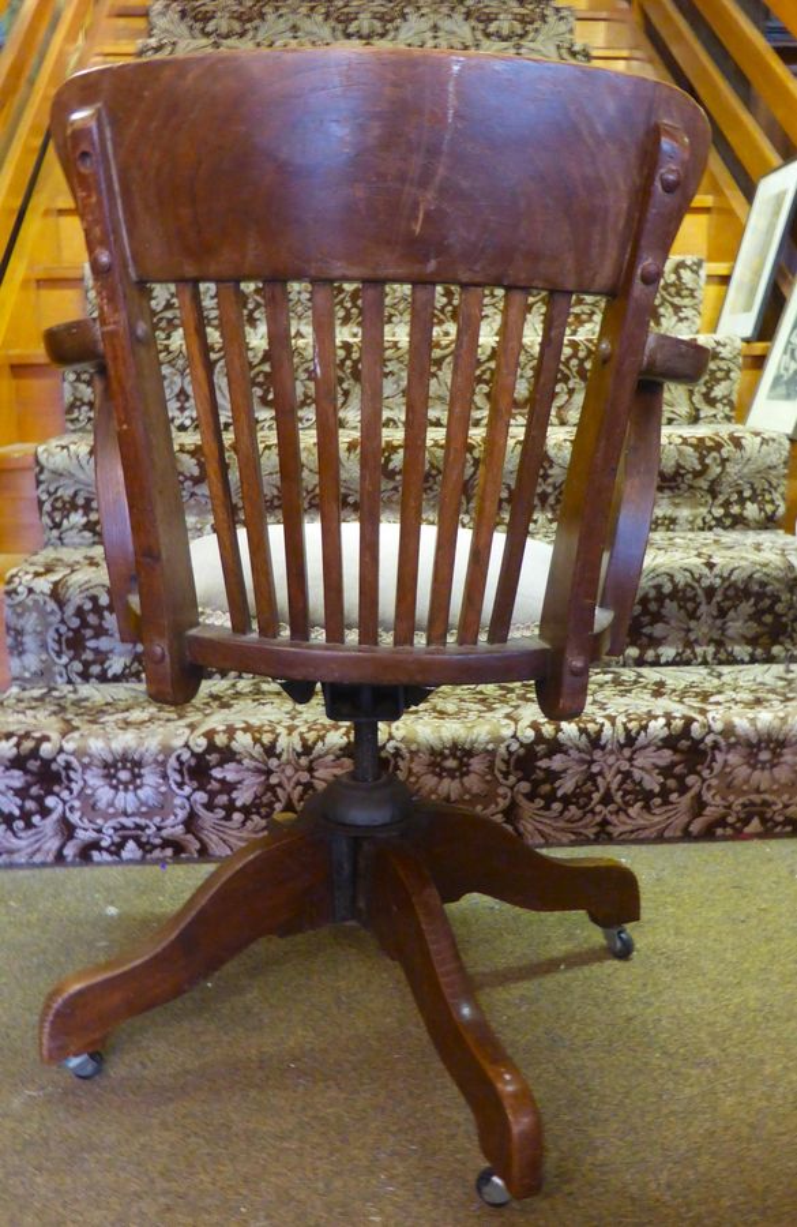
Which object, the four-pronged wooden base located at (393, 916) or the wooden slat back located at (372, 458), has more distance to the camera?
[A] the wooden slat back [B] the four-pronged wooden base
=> B
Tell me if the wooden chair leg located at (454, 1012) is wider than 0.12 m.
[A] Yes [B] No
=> B
